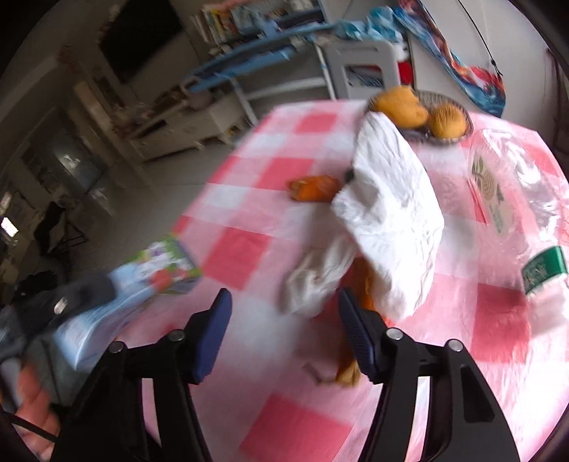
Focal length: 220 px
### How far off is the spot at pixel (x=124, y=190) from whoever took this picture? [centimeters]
The spot at pixel (x=124, y=190) sits about 188 cm away.

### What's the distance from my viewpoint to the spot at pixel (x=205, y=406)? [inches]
Looks like 5 in.

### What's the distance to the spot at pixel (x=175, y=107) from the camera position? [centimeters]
Estimated at 123 cm.

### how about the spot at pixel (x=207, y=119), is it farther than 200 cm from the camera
no

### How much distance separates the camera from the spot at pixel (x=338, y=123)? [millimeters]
About 266 mm from the camera.

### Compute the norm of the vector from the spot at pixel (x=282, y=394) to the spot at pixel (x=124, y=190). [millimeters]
They're about 2560 mm apart.

